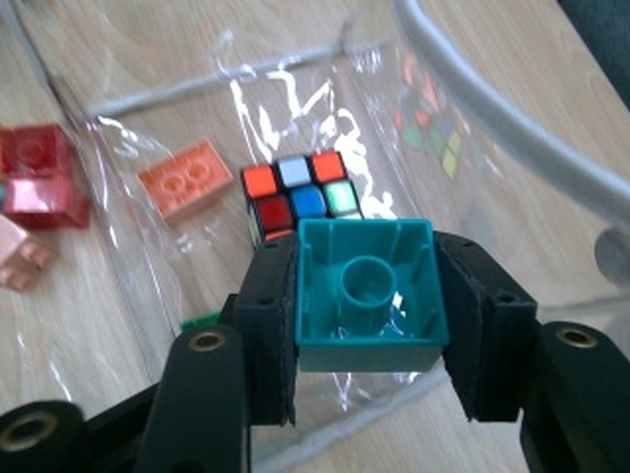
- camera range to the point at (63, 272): 9.9 in
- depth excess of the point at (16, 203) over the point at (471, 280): 5.9 in
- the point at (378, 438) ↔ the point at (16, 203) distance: 9.4 in
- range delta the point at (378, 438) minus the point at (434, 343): 6.6 in
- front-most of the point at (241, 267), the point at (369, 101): The point at (241, 267)
